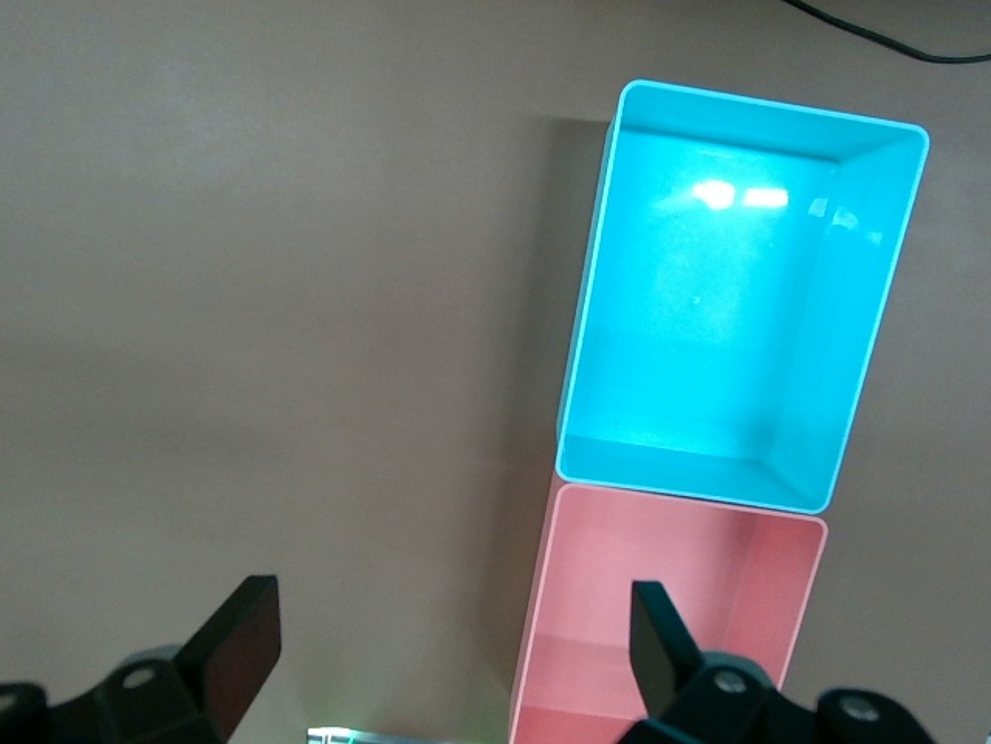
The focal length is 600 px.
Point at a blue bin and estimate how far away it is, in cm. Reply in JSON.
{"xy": [751, 220], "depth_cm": 56.4}
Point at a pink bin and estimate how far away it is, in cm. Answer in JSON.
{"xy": [734, 566], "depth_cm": 63.2}
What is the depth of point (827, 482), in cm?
51.3
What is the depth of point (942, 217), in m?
0.56
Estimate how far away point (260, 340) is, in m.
0.58
